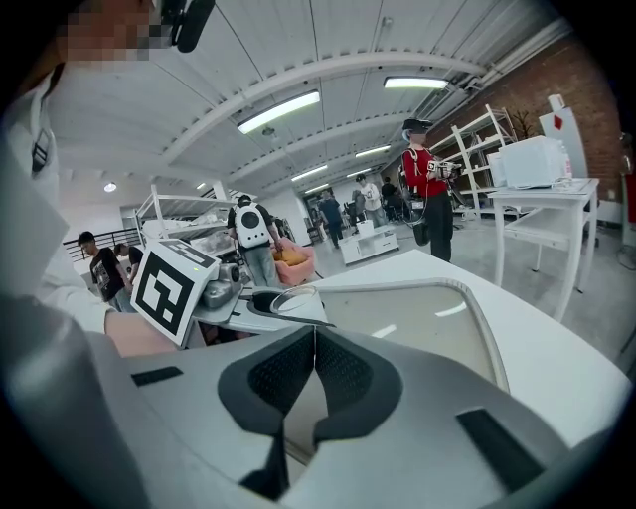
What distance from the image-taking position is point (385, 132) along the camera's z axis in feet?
12.072

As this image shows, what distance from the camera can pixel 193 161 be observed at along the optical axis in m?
2.215

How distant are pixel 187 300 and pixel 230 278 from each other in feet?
0.195

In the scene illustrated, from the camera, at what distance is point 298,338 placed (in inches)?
3.55

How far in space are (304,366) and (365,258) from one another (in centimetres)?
266.1

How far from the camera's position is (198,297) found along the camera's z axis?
0.319ft

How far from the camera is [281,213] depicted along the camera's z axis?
4.782m

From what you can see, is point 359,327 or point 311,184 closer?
point 359,327

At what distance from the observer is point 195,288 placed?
0.096 m

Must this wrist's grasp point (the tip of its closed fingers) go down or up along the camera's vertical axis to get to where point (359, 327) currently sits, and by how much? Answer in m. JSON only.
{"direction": "down", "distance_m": 0.051}

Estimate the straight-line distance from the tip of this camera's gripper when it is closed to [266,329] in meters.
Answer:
0.042

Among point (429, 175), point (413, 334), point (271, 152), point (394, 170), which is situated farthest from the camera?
point (394, 170)

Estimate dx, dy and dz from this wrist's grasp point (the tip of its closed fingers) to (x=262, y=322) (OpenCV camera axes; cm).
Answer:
(-4.2, 1.0, 1.6)

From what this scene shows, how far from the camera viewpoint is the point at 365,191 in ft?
9.116

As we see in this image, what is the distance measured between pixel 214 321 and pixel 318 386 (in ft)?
0.399

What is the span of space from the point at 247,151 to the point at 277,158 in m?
0.748

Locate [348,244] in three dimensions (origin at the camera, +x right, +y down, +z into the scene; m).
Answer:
(0.508, -0.136, 2.481)

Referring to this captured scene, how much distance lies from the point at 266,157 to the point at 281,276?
3060 mm

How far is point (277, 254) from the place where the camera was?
7.483 feet

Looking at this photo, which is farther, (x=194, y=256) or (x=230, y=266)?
(x=230, y=266)

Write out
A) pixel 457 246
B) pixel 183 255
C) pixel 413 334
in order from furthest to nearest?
pixel 457 246 → pixel 413 334 → pixel 183 255

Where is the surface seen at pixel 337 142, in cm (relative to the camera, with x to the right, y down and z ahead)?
(55.7, -313.5, 373.5)

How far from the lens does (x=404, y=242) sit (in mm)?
2735

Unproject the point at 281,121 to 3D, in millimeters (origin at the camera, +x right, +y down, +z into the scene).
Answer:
(-681, -2457, 2270)

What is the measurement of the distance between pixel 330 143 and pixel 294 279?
3.871 metres

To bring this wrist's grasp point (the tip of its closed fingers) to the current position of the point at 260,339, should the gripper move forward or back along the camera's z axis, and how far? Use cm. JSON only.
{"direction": "back", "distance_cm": 2.4}

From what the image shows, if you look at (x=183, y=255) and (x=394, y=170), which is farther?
(x=394, y=170)
